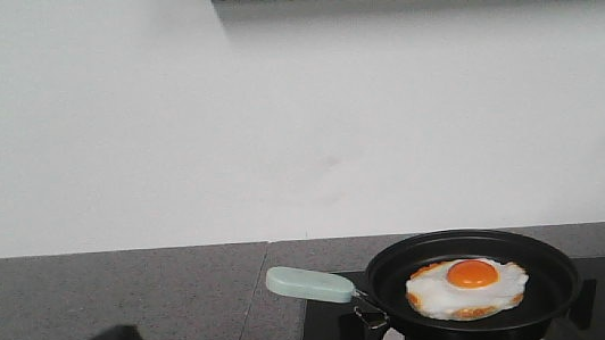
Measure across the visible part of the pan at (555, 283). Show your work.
Physical size ~ 22.7 cm
Opposite edges: (270, 289), (579, 289)
Size in pixels = 579 - 270 = 309 px
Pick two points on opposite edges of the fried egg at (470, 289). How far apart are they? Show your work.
Physical size ~ 9.2 cm
Opposite edges: (406, 289), (523, 289)
Size in pixels = 523 - 406 = 117 px
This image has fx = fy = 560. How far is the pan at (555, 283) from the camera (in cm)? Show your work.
Distance from the camera = focal length * physical size / size in pixels = 560 * 22.7 / 309 = 41.1 cm
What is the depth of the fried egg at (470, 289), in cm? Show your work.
Distance from the camera = focal length * physical size / size in pixels = 560 * 9.2 / 117 = 44.0 cm
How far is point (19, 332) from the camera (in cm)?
57.0
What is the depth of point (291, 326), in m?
0.551
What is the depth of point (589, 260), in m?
0.626
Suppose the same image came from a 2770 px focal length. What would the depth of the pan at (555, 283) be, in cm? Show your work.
Distance from the camera = focal length * physical size / size in pixels = 2770 * 22.7 / 309 = 203.5 cm
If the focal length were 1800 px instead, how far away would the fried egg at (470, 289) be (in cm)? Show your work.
Distance from the camera = focal length * physical size / size in pixels = 1800 * 9.2 / 117 = 141.5 cm
